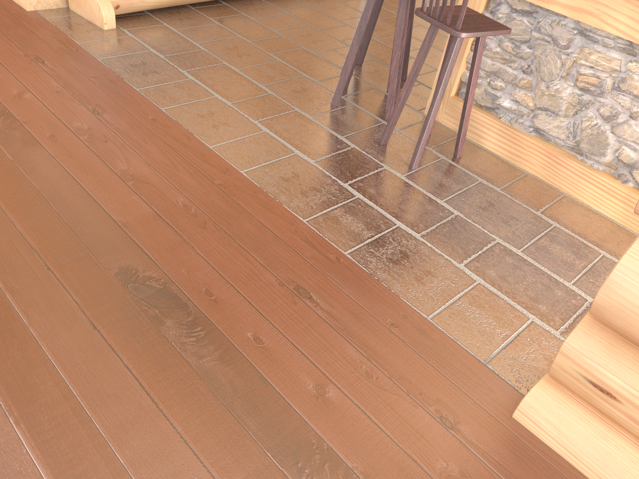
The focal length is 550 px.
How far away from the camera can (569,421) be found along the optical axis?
201 centimetres

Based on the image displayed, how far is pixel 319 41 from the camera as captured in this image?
486 cm

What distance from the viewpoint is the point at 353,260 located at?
2.67 meters

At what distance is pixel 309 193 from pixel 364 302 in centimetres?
84

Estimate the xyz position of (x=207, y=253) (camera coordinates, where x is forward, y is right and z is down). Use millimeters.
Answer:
(2540, -514, 64)

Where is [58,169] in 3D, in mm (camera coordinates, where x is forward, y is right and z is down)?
(2839, -1340, -357)

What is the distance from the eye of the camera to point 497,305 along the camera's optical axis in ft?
8.49

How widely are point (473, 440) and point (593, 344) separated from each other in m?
0.54

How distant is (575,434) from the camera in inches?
78.4

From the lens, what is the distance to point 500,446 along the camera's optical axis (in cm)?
201

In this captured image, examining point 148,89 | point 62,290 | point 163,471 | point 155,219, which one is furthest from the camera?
point 148,89

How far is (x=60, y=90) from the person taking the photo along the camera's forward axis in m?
3.46

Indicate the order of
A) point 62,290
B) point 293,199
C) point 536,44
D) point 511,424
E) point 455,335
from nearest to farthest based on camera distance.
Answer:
point 511,424 → point 62,290 → point 455,335 → point 293,199 → point 536,44

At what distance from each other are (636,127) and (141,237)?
9.06ft

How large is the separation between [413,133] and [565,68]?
1.00 meters

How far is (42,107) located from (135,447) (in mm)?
2332

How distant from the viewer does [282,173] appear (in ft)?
10.4

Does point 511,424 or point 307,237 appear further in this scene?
point 307,237

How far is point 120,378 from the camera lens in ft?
6.46

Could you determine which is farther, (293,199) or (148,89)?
(148,89)

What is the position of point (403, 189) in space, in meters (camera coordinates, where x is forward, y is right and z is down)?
(3.23, 0.49, -0.29)

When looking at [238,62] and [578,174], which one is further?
[238,62]

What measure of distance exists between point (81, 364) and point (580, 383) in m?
1.78
